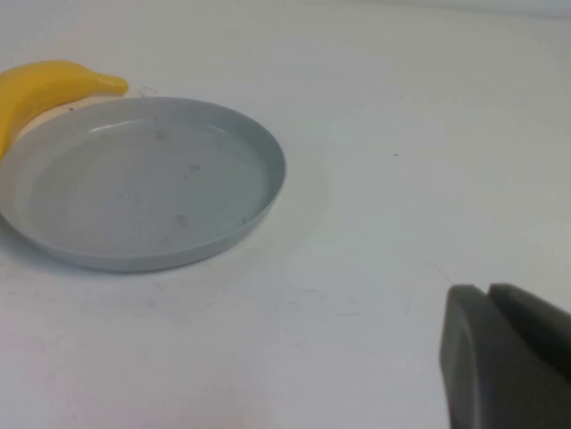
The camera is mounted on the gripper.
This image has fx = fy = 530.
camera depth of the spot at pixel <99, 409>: 24 cm.
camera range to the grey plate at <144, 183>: 36 cm.
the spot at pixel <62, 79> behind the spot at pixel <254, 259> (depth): 11 cm.
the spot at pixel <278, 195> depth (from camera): 35 cm.
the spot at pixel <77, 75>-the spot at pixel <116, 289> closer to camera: The spot at pixel <116, 289>.
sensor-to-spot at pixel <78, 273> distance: 30 cm.
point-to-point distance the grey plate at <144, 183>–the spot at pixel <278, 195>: 9 cm.
